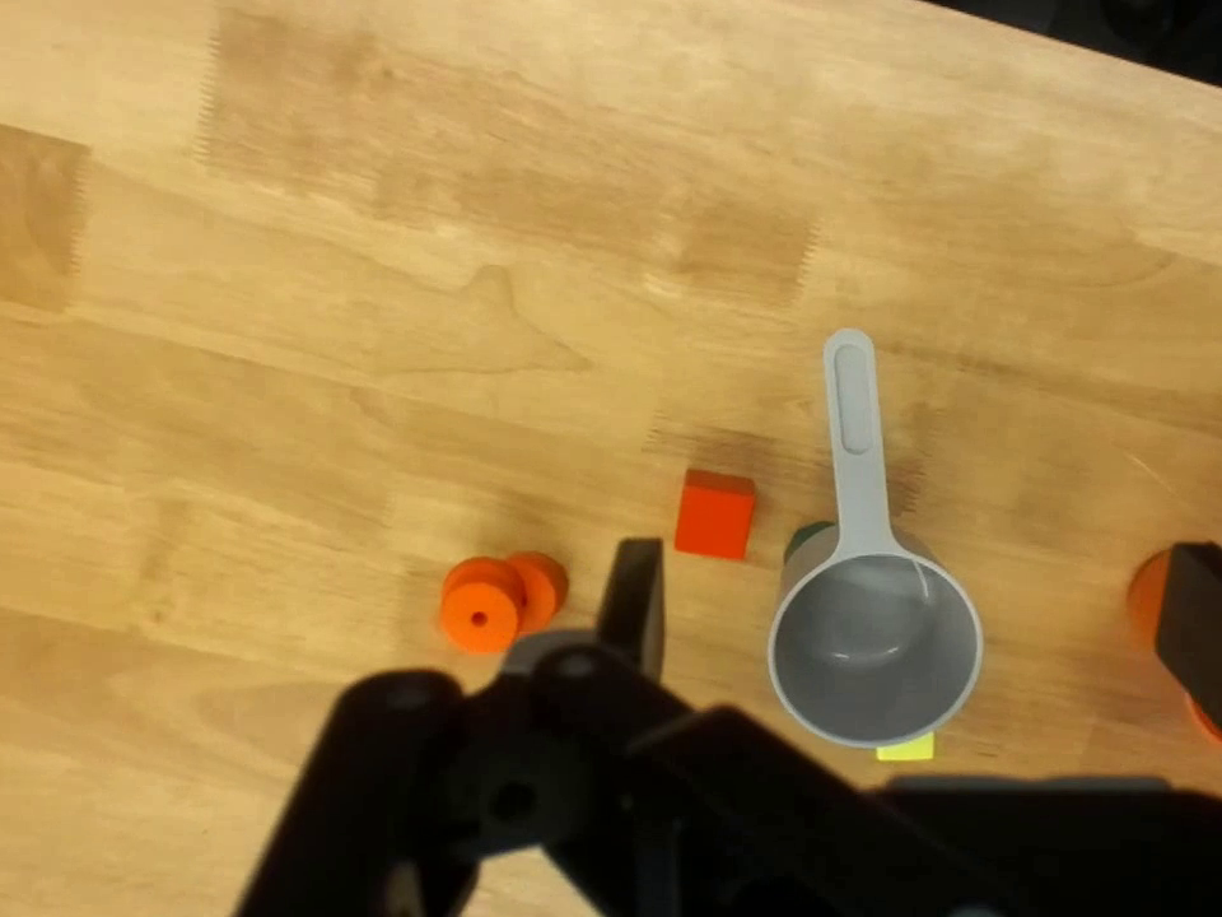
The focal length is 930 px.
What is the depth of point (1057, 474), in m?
0.45
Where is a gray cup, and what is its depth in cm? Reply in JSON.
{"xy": [877, 625], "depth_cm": 43.0}
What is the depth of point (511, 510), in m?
0.45
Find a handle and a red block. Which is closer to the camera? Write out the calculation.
Handle: pixel (849, 348), depth: about 34.3 cm
Red block: pixel (718, 494), depth: about 42.0 cm
Comparison: 34.3 < 42.0
Answer: handle
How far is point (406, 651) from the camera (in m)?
0.47
